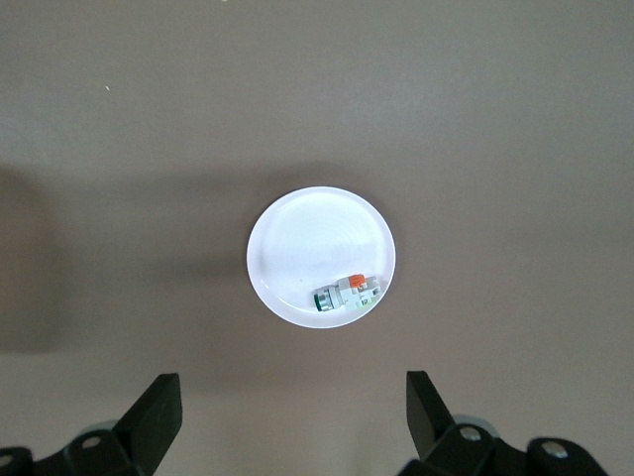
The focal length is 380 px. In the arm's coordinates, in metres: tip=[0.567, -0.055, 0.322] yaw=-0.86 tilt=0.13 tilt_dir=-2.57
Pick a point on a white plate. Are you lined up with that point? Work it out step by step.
White plate: pixel (320, 235)
Going straight down, the gripper lands at: (312, 223)
Gap right in the image ≈ 0.010 m
Gap up in the image ≈ -0.015 m
Image right, in the arm's axes = (cos(yaw), sin(yaw)) = (cos(-0.86), sin(-0.86)) = (0.652, -0.758)
Image up, in the arm's axes = (-sin(yaw), cos(yaw)) = (0.758, 0.652)
Move = gap right × image right + gap up × image up = 0.010 × (0.652, -0.758) + (-0.015) × (0.758, 0.652) = (-0.005, -0.017) m
Goal = tip + move = (0.567, -0.055) + (-0.005, -0.017) = (0.562, -0.072) m
Distance to move = √((-0.005)² + (-0.017)²) = 0.018 m
Lined up (within 0.02 m)? 0.018 < 0.02, so yes
